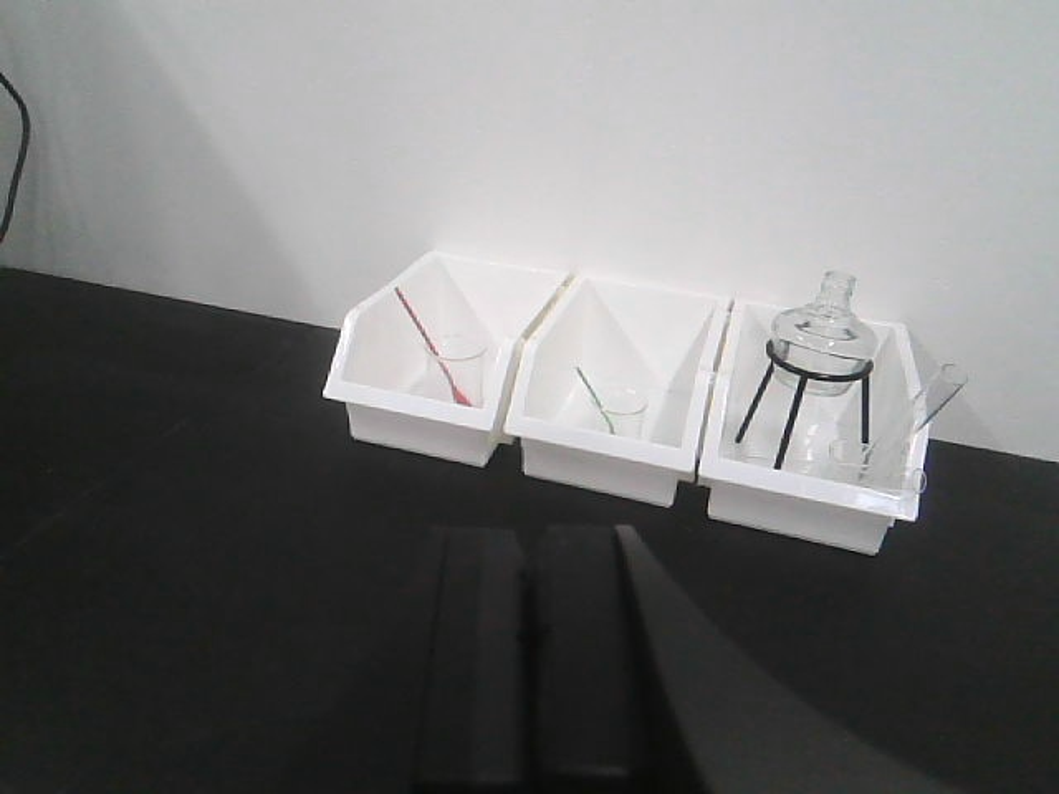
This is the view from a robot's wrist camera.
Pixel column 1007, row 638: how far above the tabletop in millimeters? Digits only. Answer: 0
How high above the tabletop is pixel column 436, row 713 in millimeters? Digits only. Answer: 325
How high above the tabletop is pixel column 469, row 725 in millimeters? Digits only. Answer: 325
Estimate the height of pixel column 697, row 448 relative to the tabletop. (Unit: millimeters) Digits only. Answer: 67
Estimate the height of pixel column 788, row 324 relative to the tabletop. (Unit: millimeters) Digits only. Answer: 146
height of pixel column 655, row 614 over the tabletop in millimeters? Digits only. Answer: 324
